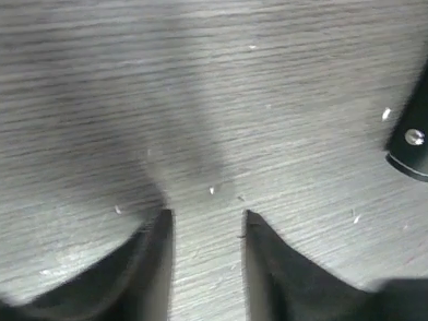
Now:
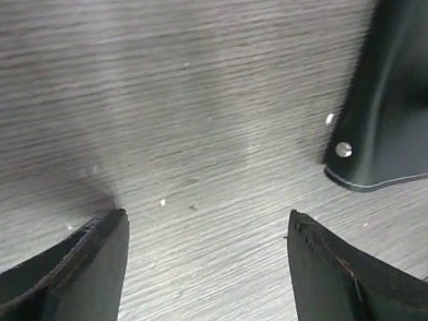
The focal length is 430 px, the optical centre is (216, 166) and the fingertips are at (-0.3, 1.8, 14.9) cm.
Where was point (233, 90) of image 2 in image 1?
[295, 77]
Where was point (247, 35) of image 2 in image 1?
[316, 20]
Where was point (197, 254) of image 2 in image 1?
[238, 246]
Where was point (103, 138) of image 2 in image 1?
[160, 119]
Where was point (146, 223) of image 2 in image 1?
[193, 211]
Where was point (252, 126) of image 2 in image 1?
[309, 117]
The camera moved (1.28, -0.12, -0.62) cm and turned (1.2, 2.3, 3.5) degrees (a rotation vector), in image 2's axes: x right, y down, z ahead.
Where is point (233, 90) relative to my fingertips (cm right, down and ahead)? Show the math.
Same point in image 1: (295, 77)
Lens distortion: small
Without the rotation = (295, 77) rotated by (-1.2, -2.3, -3.5) degrees = (272, 83)
Disparity in x = 272 - 233 = 39 px
Pixels from centre = 272 - 216 = 56 px
Depth = (focal length * move right - pixels from centre * move ahead) / disparity = (430 * 1.28 - 56 * (-0.62)) / 39 = (550.4 - (-34.72)) / 39 = 585.12 / 39 = 15.0 cm
Right of the camera = (x - centre x) * depth / focal length = (233 - 216) * 15.0 / 430 = 0.6 cm
Down from the camera = (y - centre y) * depth / focal length = (90 - 166) * 15.0 / 430 = -2.7 cm
From the fingertips = (right, down, depth) - fingertips = (0.6, -2.7, 15.0) - (-0.3, 1.8, 14.9) = (0.9, -4.5, 0.1) cm
Between the fingers? no
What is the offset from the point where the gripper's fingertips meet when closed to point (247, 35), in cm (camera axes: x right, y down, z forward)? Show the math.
Same point in image 1: (316, 20)
Lens distortion: small
Without the rotation = (316, 20) rotated by (-1.2, -2.3, -3.5) degrees = (289, 26)
Disparity in x = 289 - 247 = 42 px
Pixels from centre = 289 - 216 = 73 px
Depth = (focal length * move right - pixels from centre * move ahead) / disparity = (430 * 1.28 - 73 * (-0.62)) / 42 = (550.4 - (-45.26)) / 42 = 595.66 / 42 = 14.2 cm
Right of the camera = (x - centre x) * depth / focal length = (247 - 216) * 14.2 / 430 = 1.0 cm
Down from the camera = (y - centre y) * depth / focal length = (35 - 166) * 14.2 / 430 = -4.3 cm
From the fingertips = (right, down, depth) - fingertips = (1.0, -4.3, 14.2) - (-0.3, 1.8, 14.9) = (1.3, -6.1, -0.7) cm
Between the fingers? no
